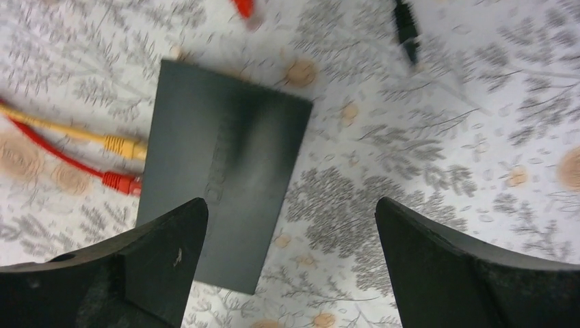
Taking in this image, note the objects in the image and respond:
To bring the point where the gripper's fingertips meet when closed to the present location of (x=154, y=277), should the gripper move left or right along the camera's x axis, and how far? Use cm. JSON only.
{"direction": "left", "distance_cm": 4.3}

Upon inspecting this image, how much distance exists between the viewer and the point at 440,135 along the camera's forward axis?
0.727ft

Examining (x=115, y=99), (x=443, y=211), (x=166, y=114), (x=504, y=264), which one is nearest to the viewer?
(x=504, y=264)

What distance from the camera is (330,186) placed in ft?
0.769

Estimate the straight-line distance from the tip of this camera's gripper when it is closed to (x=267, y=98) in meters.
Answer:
0.075

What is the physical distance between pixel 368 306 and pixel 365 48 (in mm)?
221

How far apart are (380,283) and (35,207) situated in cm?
29.9

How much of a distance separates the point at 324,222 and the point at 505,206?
0.488 ft

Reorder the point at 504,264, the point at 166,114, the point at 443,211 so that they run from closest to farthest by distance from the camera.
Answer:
1. the point at 504,264
2. the point at 166,114
3. the point at 443,211

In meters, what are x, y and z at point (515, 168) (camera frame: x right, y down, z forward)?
(0.174, 0.001, 0.229)

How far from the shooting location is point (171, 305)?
0.105 meters

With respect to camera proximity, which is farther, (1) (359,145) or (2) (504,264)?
(1) (359,145)

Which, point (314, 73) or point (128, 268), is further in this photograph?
point (314, 73)

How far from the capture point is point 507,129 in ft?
0.722

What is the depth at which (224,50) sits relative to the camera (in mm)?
204

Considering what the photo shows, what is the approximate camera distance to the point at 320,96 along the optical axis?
0.699 feet

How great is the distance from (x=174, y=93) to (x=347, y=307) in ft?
0.759

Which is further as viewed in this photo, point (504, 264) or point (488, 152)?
point (488, 152)

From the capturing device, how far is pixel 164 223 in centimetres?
10.5

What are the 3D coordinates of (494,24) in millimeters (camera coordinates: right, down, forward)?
(137, -97, 198)

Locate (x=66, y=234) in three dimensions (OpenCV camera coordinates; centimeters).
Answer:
(-19.2, 5.7, 24.8)

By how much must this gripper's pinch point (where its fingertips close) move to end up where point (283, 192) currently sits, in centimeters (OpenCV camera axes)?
(-0.6, -0.1, 5.9)

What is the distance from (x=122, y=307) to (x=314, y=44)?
185 millimetres

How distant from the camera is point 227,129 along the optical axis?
0.639 feet

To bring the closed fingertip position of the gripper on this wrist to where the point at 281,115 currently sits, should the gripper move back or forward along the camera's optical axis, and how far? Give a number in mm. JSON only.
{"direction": "forward", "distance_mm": 43}

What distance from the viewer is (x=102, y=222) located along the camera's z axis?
0.244m

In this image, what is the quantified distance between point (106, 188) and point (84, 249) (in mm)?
174
